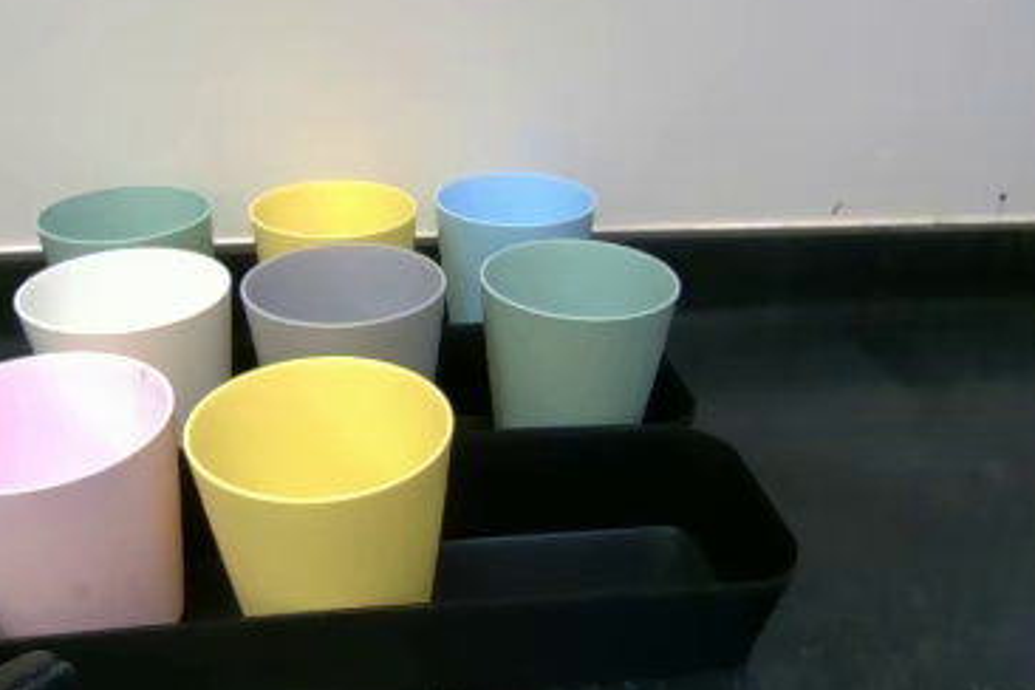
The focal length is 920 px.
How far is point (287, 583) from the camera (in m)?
0.263
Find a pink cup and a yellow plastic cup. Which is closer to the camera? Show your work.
Pink cup: at (32, 448), depth ≈ 29.4 cm
Yellow plastic cup: at (303, 547), depth ≈ 25.2 cm
Comparison: 25.2 < 29.4
Closer to the camera: yellow plastic cup
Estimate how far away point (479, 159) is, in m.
0.480
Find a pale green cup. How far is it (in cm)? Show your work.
Position in the image: (566, 388)
Endpoints: (487, 336), (665, 328)
Apparent size = √((665 − 487)² + (336 − 328)²) = 178 px
Actual size ≈ 7.0 cm
Depth = focal length × actual size ÷ apparent size = 920 × 7.0 ÷ 178 = 36.2 cm
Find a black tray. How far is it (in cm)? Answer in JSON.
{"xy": [617, 552], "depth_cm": 35.4}
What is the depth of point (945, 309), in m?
0.572
